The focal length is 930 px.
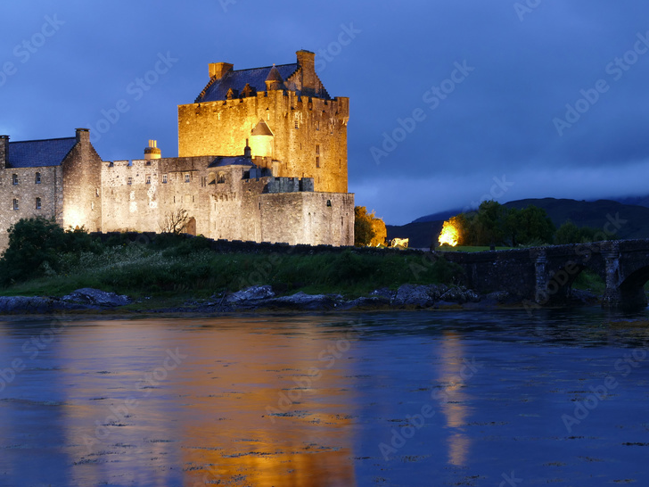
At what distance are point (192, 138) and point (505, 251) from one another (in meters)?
33.6

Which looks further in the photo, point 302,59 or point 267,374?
point 302,59

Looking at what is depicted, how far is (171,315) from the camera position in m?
51.3

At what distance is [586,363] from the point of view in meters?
24.4

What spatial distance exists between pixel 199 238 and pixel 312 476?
5320cm

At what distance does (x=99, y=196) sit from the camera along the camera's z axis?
72551 millimetres

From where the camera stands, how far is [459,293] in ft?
180

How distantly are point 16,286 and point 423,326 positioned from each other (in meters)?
31.0

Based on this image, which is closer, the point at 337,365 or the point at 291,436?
the point at 291,436

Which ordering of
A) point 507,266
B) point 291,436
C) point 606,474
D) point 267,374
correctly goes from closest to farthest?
point 606,474 → point 291,436 → point 267,374 → point 507,266

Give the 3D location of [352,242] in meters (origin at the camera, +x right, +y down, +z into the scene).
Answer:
(2.02, -0.10, 66.53)

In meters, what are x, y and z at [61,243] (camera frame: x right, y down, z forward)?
(-17.91, 0.03, 63.80)

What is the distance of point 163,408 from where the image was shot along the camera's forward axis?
17651 mm

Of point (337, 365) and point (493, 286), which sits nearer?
point (337, 365)

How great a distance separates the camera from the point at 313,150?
75.2 meters

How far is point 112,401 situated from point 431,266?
3982 cm

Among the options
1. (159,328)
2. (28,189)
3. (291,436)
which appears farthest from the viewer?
(28,189)

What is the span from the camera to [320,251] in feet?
194

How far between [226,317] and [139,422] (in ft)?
109

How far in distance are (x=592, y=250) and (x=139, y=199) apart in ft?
117

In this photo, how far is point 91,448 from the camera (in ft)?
44.5

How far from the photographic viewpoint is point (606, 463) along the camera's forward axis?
11.9 meters

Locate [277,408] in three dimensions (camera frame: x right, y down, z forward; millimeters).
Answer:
(-875, 3082, 17396)
